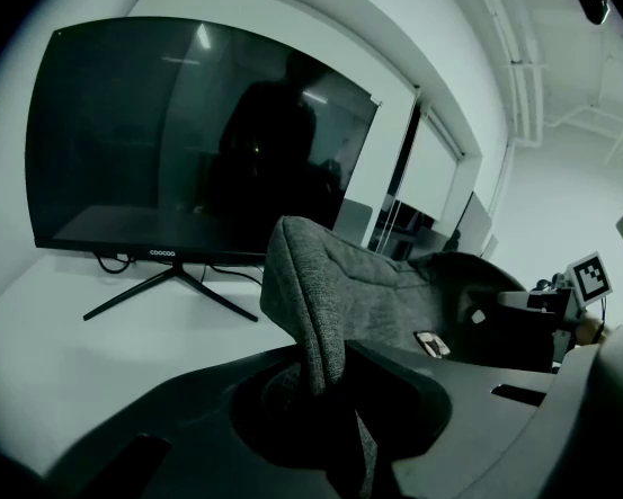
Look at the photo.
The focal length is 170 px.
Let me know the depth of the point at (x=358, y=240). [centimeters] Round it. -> 58cm.
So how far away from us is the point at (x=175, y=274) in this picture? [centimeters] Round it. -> 33cm.
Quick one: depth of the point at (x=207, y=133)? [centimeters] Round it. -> 19cm.
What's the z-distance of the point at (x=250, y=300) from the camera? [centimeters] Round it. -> 36cm.
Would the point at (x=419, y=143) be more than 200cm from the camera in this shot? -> Nope.
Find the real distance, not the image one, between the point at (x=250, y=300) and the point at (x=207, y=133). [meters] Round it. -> 0.31m.
